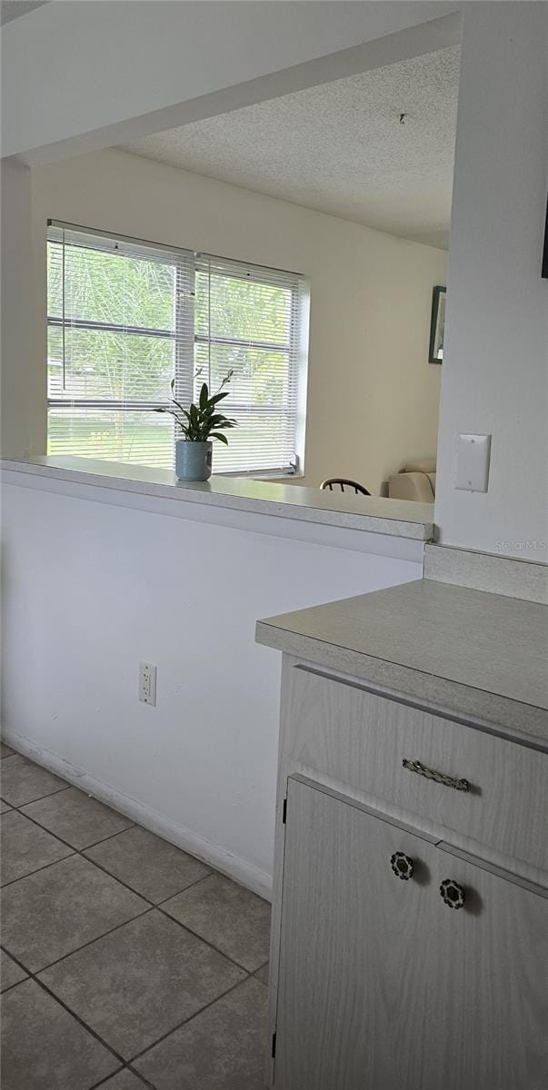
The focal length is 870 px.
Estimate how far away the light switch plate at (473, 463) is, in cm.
167.0
